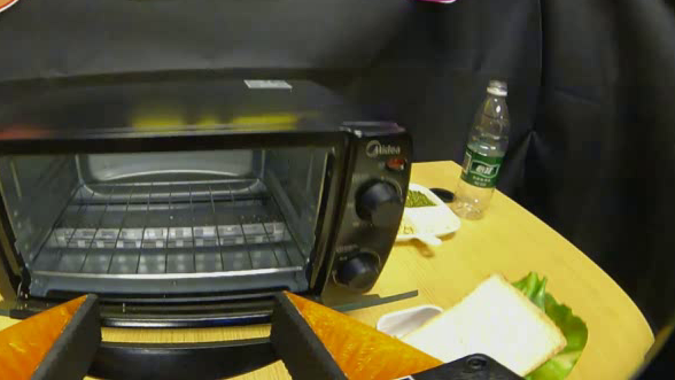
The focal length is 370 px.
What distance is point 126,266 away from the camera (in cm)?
26.8

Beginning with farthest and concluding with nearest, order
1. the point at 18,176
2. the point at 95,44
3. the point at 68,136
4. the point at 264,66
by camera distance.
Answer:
1. the point at 264,66
2. the point at 95,44
3. the point at 18,176
4. the point at 68,136

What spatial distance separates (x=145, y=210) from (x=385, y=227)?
9.97 inches

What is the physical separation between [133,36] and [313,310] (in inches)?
23.71

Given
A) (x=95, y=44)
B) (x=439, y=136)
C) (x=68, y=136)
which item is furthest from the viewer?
(x=439, y=136)

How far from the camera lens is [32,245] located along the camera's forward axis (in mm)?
222

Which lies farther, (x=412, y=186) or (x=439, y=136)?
(x=439, y=136)

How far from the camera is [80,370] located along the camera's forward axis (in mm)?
94

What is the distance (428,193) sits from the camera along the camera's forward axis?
534mm

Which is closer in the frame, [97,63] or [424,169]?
[97,63]

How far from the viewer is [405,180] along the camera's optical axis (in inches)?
10.46

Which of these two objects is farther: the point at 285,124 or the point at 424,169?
the point at 424,169

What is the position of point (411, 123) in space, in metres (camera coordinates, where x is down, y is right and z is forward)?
(-0.159, 0.172, 0.800)

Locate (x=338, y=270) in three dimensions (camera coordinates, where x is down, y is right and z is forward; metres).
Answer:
(0.071, 0.004, 0.286)

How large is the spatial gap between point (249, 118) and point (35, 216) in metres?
0.207

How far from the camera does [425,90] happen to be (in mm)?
778

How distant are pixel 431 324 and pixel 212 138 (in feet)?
0.753

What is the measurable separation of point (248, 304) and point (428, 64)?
684 mm

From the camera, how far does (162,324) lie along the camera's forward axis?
0.252m

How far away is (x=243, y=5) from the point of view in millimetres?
564

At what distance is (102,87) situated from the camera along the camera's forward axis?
51.3 centimetres

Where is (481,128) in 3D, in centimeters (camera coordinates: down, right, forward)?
(-8.5, 20.3, 46.8)

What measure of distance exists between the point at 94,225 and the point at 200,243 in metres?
0.114
